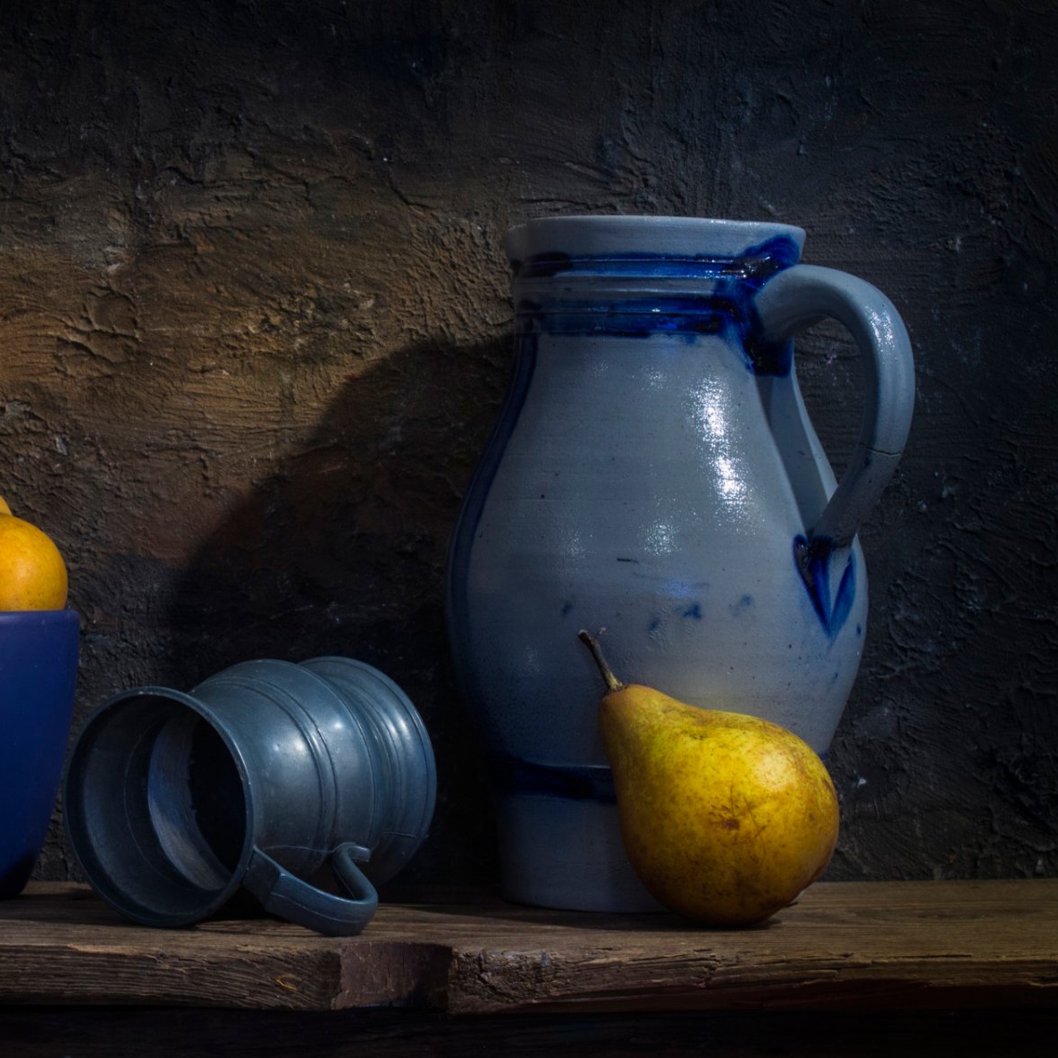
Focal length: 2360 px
- the ribbed metal mug body width, estimated: 3in
- the ribbed metal mug body size along longest axis: 5in
- measured depth of the yellow pear at <716, 804>: 29in
- length estimate for the yellow pear at <716, 804>: 4in
- direct distance the ribbed metal mug body at <250, 793>–the yellow pear at <716, 804>: 6in
- the ribbed metal mug body observed depth: 30in
